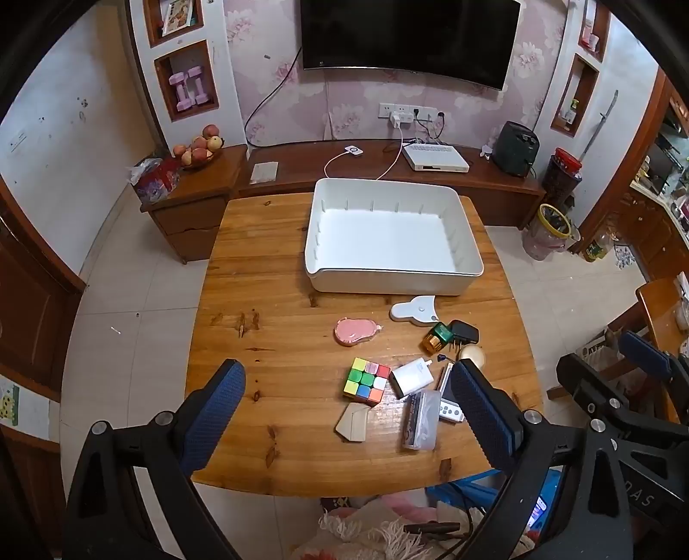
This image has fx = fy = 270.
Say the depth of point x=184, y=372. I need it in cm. It's roughly 99.2 centimetres from the lens.
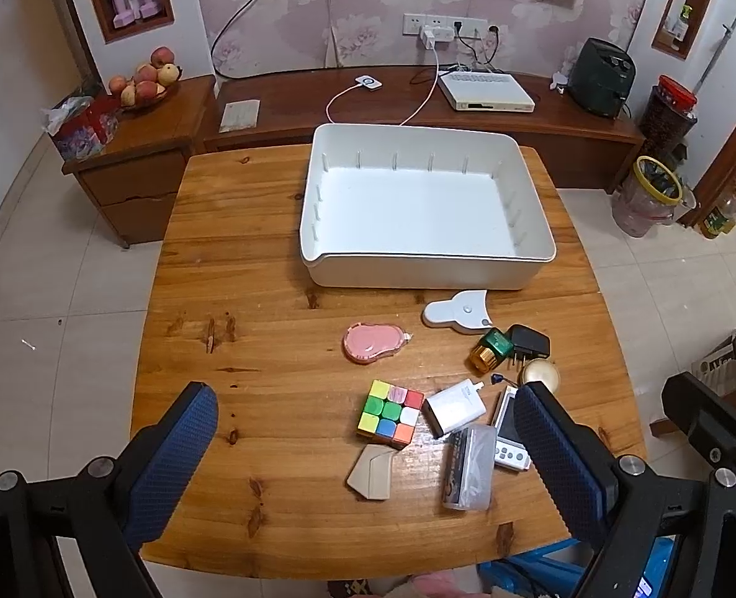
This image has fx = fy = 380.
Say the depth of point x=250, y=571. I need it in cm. It's roughly 31.6 centimetres from the lens.
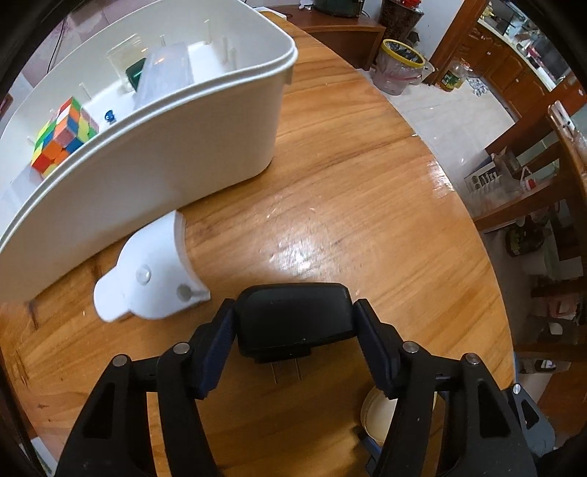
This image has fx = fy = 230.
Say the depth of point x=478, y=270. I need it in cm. It's roughly 14.2 centimetres from the lens.
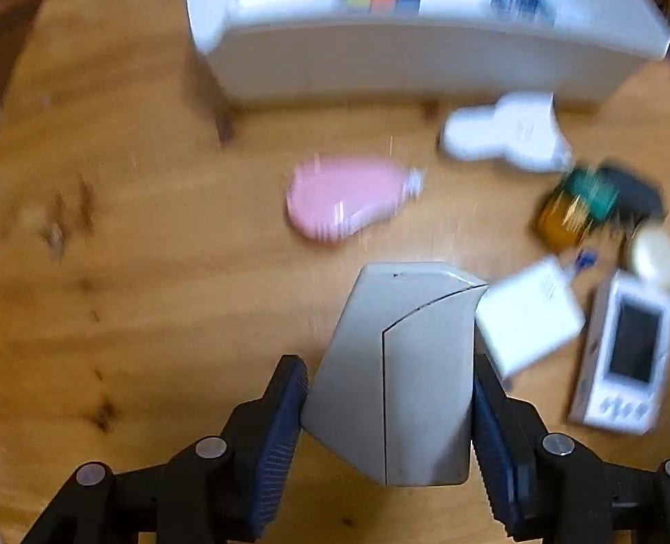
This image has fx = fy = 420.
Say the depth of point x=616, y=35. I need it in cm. It's roughly 18.6 centimetres from the lens.
